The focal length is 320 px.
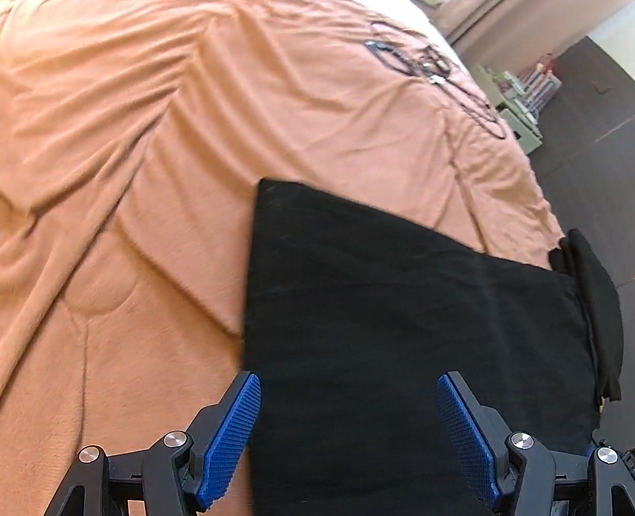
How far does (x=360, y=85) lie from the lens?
38.4 centimetres

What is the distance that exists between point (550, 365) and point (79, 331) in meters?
0.456

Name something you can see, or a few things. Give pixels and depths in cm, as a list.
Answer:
- orange bedspread [110,165]: 18.2 cm

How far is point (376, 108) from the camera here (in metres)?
0.378

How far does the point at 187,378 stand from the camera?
6.06 inches

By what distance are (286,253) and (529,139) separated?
165.5 centimetres

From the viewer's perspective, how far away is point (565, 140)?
3.748 feet

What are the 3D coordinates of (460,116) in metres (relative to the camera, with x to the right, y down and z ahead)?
(0.245, -0.257, 0.483)

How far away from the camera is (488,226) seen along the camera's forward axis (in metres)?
0.403

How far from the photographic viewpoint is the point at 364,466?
16.3cm

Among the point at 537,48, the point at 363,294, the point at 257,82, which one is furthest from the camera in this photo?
the point at 537,48

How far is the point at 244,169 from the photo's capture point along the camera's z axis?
0.783 feet

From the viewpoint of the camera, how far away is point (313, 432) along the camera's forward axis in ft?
0.536

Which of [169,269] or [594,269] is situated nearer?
[169,269]

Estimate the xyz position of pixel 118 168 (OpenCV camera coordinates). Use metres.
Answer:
(-0.139, -0.065, 0.185)

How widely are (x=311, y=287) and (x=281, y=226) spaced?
0.153 ft

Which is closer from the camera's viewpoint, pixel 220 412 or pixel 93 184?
pixel 220 412

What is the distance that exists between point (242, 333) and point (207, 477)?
11.9cm
